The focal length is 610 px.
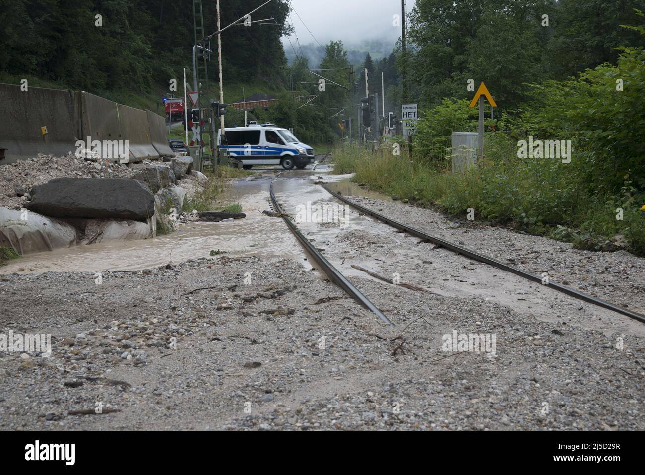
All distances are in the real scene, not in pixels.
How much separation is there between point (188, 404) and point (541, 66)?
112 feet

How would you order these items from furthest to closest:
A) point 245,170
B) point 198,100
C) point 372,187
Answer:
point 245,170 > point 198,100 > point 372,187

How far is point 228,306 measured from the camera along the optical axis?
5973 mm

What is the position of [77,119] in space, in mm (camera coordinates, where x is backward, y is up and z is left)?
(-11945, 2296, 4780)

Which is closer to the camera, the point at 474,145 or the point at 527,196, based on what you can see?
the point at 527,196

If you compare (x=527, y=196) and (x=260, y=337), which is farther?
(x=527, y=196)

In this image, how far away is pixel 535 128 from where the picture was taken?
17.1 metres

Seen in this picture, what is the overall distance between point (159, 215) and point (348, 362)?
8.08 m

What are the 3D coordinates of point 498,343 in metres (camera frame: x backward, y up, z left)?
(-4.74, -0.82, -1.37)

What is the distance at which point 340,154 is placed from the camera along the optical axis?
31.2m

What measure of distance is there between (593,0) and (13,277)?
34.0m

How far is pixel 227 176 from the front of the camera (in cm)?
2802

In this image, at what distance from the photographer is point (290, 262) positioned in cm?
845

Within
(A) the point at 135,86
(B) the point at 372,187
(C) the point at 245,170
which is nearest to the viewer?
(B) the point at 372,187

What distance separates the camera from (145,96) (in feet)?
217

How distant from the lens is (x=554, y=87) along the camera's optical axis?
16.5 meters

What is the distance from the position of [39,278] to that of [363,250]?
4510 millimetres

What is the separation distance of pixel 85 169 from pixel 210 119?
1836cm

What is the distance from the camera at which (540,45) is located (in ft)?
134

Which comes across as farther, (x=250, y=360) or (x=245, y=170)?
(x=245, y=170)

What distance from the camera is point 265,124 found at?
3778 cm

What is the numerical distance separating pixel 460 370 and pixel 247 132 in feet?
109

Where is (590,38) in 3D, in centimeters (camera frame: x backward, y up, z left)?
(-3347, 1088, -1464)
